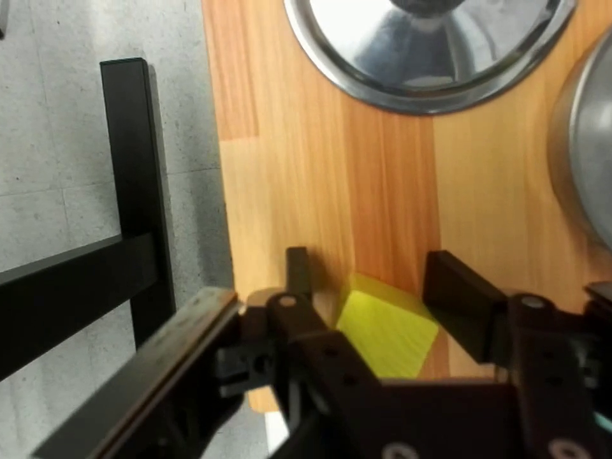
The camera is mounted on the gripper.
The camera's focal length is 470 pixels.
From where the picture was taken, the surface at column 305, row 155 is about 180mm away.
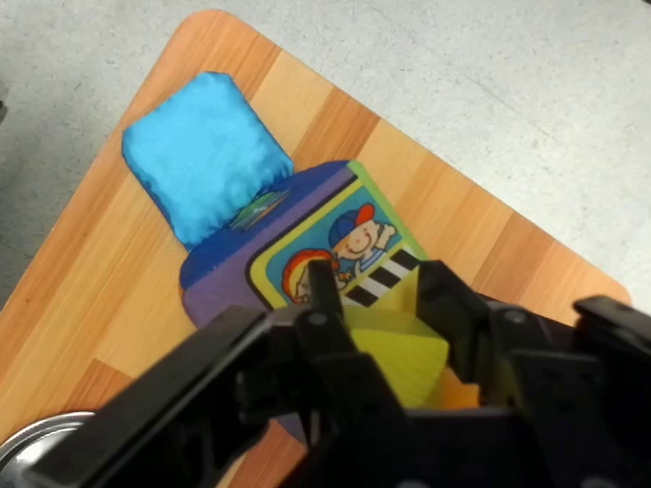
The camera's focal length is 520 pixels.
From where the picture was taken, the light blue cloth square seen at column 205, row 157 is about 250mm away.
